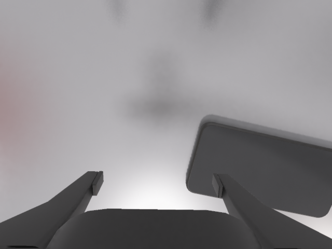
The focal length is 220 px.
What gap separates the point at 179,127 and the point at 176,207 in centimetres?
8.9

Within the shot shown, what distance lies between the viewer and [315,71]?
207mm

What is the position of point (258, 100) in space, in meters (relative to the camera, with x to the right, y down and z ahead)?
(0.089, -0.023, 0.212)

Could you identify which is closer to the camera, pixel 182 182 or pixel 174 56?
pixel 174 56

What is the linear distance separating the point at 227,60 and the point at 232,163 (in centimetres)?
9.9

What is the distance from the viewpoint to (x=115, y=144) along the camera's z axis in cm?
22.0

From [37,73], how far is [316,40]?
25.6 centimetres

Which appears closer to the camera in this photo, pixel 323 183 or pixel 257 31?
pixel 257 31

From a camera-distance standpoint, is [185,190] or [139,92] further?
[185,190]

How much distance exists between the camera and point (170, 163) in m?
0.226

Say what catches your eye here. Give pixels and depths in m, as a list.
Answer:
- phone [264,168]: 0.220 m

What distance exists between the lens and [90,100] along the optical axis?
0.687 feet

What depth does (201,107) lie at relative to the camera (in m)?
0.213

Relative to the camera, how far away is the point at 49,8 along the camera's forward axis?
19.0 centimetres

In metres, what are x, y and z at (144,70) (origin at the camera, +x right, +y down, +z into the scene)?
(-0.020, -0.050, 0.204)

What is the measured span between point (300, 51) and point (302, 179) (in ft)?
0.408

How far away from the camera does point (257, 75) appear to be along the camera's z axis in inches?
8.15

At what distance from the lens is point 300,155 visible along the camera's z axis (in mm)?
218
